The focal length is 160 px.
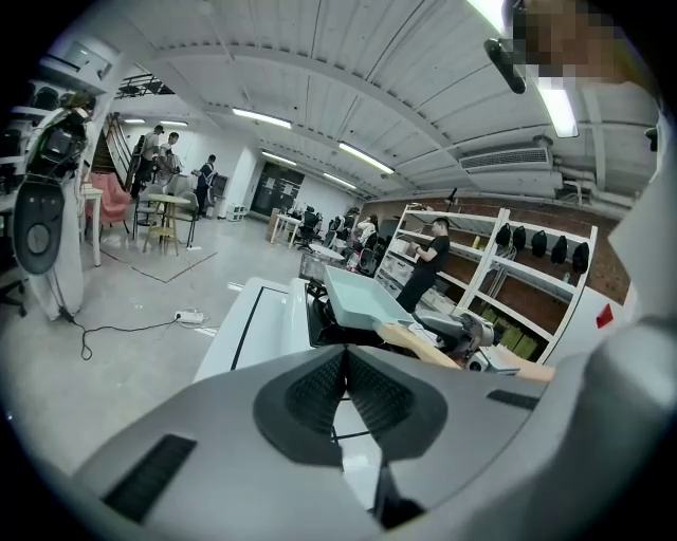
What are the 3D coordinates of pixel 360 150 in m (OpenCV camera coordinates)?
(0.364, -2.308, 2.684)

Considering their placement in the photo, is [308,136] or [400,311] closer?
[400,311]

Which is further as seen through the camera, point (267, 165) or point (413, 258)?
point (267, 165)

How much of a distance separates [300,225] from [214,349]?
15.418 ft

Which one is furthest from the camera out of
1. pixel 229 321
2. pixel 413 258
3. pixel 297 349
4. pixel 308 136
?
pixel 308 136

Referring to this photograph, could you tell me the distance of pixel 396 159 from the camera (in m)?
3.076

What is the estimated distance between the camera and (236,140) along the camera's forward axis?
3451 mm

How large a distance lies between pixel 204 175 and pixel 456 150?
5.356 m

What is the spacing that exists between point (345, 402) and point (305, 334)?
5.46 inches

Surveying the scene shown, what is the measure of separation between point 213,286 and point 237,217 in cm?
444.8

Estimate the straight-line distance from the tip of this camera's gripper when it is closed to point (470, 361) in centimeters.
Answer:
21.3

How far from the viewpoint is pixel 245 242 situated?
10.694ft

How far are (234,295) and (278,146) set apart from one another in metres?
5.394

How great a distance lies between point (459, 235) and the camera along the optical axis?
2.486 metres

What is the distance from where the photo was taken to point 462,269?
7.360ft

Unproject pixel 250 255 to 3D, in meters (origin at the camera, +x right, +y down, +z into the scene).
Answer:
(-1.702, -0.252, 2.734)

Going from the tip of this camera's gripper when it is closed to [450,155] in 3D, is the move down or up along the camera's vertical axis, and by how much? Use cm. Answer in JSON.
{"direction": "up", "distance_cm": 177.5}

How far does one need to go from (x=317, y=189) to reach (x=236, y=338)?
5.548 m

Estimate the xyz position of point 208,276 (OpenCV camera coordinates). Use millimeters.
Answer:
(-1616, 94, 1619)

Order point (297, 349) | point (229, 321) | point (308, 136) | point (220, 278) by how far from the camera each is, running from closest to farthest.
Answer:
1. point (297, 349)
2. point (229, 321)
3. point (220, 278)
4. point (308, 136)

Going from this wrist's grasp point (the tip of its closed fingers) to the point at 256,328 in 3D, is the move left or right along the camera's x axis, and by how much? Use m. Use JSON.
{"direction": "left", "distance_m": 0.193}

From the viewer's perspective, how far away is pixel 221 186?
12.464 feet

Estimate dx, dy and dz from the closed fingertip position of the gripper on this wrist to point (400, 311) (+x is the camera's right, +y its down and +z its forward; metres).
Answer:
(0.125, 0.043, 0.231)

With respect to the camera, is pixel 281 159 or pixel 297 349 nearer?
pixel 297 349

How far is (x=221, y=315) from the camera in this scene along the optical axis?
1.218 meters

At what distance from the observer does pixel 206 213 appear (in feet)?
12.232

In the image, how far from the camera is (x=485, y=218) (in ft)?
5.016
